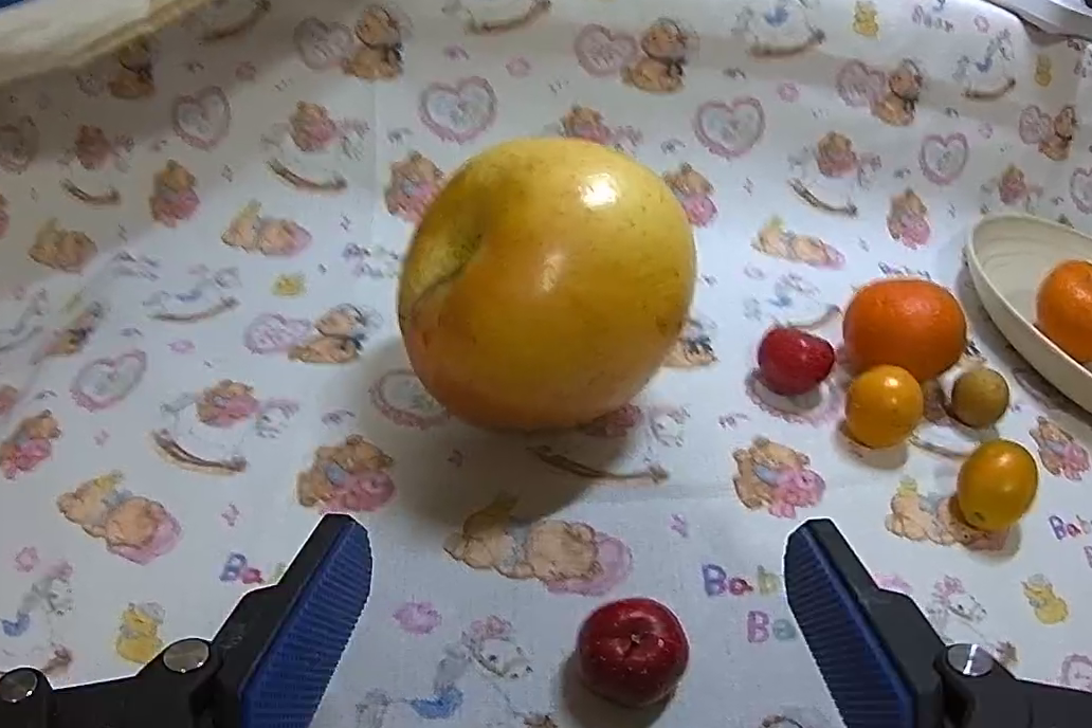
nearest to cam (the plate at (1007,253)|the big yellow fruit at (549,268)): the big yellow fruit
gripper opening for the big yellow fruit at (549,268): 3.2 in
